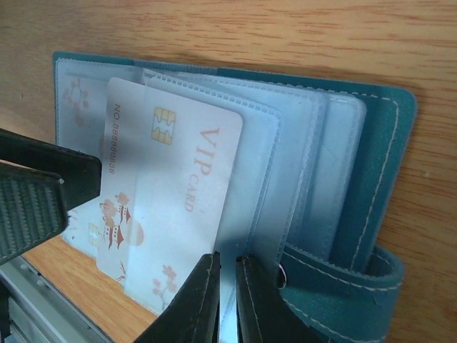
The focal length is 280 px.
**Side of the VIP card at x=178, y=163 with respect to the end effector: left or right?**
left

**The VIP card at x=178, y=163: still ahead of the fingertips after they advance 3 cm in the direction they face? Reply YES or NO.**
NO

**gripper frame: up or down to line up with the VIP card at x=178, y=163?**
up

